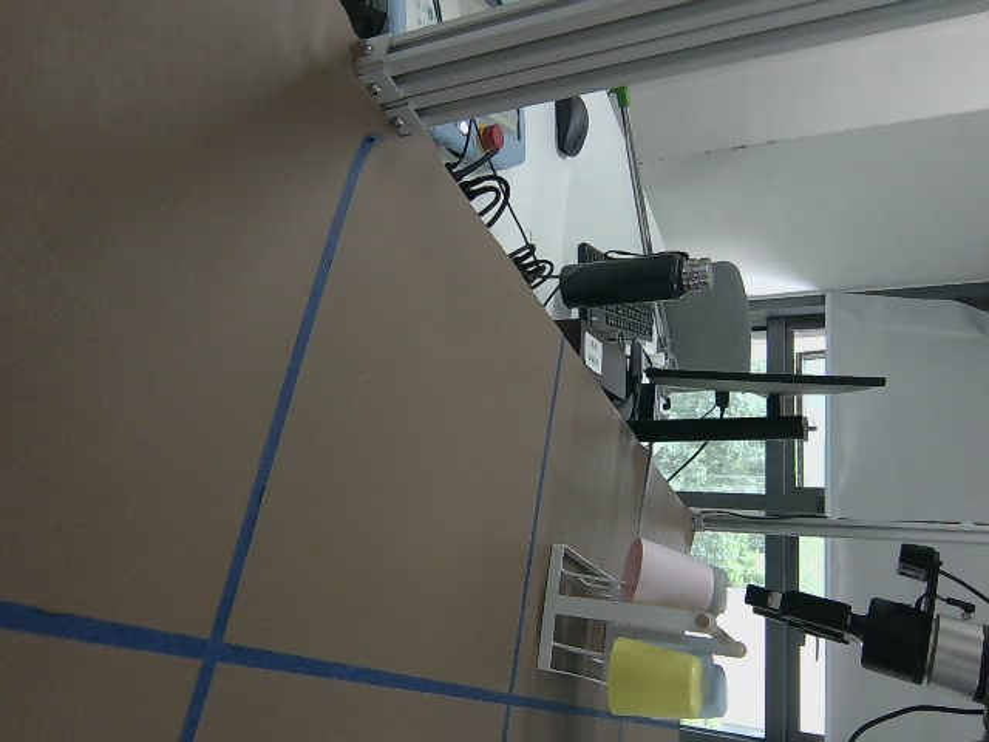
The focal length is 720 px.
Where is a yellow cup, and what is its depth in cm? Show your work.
Position in the image: (654, 680)
Edges: (608, 678), (702, 678)
Size in pixels = 702 − 608 = 94 px
Physical size ≈ 9.1 cm
Depth = focal length × physical size ÷ size in pixels = 720 × 9.1 ÷ 94 = 69.7 cm
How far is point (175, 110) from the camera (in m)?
0.363
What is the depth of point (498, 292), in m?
0.694
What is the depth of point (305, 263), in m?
0.446
